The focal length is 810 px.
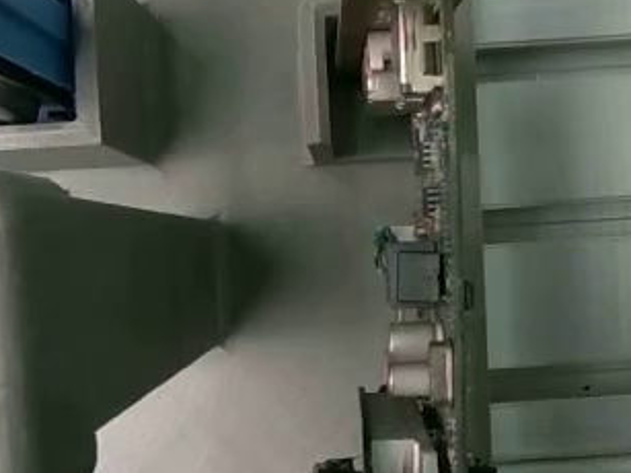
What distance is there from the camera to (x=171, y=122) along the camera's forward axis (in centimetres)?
19.7

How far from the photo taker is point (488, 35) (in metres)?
0.198

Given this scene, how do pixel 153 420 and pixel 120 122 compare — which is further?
pixel 153 420

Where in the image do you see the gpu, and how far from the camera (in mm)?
(430,276), 135 mm

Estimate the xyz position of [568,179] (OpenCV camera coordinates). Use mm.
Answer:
(62, -14, 196)

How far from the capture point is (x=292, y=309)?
196 mm

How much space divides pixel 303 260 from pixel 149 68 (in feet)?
0.187

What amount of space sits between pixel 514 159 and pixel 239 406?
0.297ft

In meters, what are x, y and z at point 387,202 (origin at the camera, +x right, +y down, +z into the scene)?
(0.017, -0.008, 0.195)

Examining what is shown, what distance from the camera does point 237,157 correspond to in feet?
0.645

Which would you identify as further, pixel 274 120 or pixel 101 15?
pixel 274 120

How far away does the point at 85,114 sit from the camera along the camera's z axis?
0.522ft

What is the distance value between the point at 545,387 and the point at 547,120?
6.6 centimetres

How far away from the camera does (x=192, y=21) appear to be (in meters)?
0.198

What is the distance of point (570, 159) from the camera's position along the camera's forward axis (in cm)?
19.6

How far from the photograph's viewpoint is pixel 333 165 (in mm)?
194

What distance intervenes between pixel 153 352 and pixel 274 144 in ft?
0.322
